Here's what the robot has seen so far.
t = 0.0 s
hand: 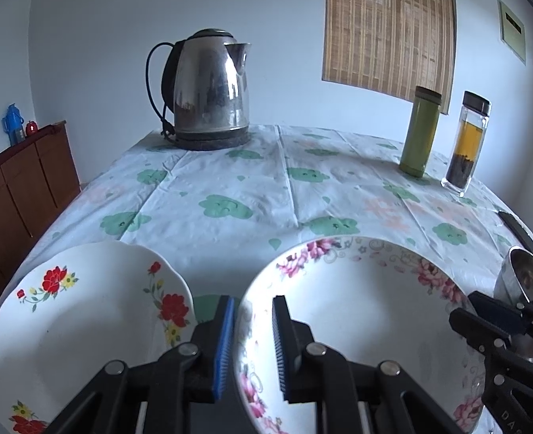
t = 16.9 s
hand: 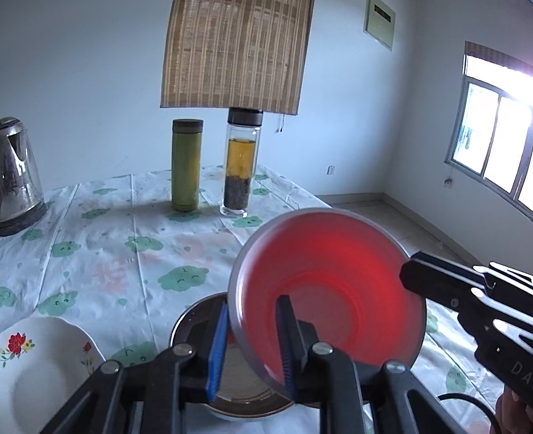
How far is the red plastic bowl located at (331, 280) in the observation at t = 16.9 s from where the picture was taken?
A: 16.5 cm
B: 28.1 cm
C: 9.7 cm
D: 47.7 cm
A
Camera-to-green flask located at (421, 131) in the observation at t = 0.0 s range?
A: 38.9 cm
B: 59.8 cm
A
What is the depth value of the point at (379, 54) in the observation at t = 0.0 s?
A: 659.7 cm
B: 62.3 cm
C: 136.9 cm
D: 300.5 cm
C
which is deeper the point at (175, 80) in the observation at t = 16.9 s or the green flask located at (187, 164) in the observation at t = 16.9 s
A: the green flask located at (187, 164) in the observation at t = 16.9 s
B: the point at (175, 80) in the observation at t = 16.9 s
B
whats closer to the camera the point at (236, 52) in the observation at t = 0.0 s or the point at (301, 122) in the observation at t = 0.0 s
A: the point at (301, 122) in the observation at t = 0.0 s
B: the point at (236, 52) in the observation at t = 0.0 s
B
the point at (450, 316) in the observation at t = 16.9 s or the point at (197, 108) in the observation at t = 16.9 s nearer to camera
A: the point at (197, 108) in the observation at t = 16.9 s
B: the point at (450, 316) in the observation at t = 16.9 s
B
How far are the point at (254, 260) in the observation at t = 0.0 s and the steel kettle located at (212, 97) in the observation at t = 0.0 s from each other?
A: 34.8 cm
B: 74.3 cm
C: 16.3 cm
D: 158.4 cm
A
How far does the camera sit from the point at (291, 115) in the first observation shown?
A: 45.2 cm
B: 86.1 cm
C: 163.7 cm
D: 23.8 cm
C
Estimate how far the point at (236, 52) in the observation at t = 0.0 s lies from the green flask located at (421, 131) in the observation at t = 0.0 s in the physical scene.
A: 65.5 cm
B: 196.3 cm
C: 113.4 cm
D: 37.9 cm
D
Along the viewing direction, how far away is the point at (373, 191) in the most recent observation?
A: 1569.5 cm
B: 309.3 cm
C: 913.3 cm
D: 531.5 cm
B
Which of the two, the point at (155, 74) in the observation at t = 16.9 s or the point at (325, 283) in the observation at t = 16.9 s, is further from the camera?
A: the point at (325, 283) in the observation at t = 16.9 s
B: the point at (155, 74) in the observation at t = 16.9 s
B
